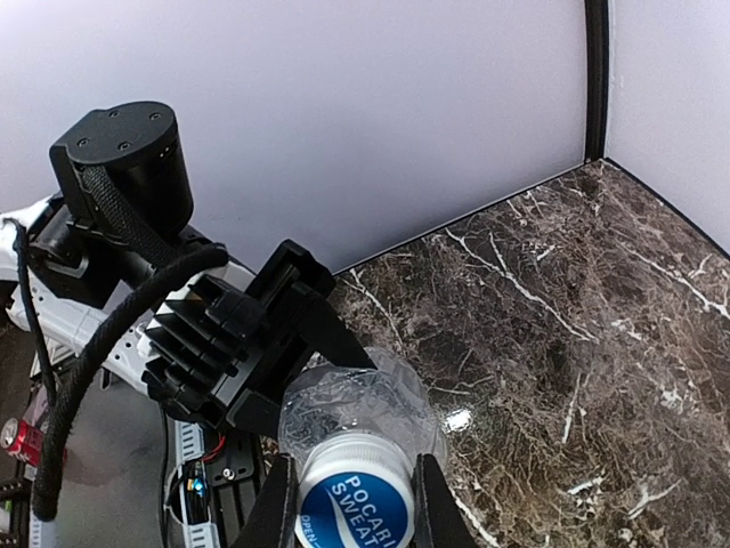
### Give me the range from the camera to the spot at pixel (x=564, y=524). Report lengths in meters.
approx. 0.287 m

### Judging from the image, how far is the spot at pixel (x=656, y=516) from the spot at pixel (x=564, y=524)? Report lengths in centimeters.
approx. 10.1 cm

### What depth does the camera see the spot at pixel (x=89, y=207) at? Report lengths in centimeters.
approx. 16.8 cm

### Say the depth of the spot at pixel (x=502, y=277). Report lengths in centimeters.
approx. 50.6 cm

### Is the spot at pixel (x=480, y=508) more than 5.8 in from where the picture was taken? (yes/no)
yes

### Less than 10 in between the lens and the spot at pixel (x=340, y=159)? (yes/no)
no

